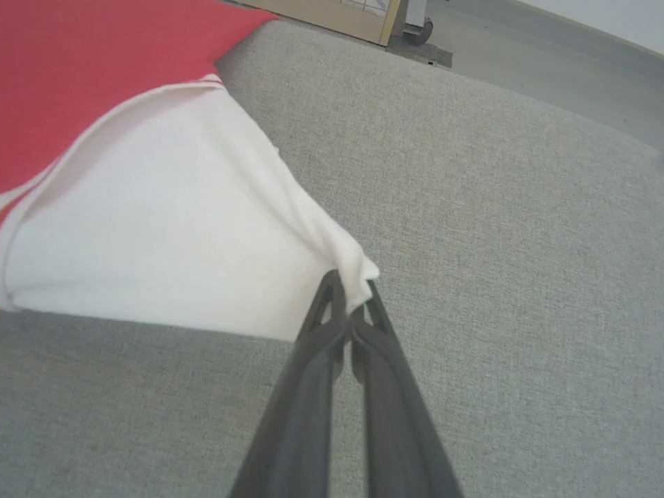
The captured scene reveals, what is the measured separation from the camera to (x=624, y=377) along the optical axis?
0.21 metres

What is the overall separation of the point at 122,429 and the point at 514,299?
226mm

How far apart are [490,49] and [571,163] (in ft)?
2.44

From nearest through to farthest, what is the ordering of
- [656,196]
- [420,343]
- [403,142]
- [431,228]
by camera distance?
1. [420,343]
2. [431,228]
3. [403,142]
4. [656,196]

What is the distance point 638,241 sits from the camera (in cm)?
25.1

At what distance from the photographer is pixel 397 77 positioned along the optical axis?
274 mm

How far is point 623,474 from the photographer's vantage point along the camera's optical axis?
0.623ft

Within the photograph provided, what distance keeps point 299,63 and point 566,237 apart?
236 millimetres

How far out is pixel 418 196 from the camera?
228 mm

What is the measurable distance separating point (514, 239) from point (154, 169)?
225 mm

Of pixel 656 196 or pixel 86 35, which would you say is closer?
pixel 86 35

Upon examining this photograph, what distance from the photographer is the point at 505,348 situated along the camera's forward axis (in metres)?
0.20

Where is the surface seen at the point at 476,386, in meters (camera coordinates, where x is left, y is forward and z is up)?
(-0.082, 0.192, -0.078)

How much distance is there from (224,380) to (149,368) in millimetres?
37

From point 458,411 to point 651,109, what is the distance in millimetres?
1088

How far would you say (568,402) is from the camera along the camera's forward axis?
0.20 metres

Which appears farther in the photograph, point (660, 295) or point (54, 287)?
point (660, 295)

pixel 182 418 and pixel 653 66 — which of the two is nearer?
pixel 182 418

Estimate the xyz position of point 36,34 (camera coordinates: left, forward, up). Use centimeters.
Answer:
(19.7, 21.8, 14.3)

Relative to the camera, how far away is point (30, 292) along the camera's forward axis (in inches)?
6.16

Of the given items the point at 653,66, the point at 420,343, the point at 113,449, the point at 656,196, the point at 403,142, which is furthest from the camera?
the point at 653,66

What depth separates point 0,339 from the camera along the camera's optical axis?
16.1cm

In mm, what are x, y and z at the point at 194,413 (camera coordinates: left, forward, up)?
(66, 163, -79)
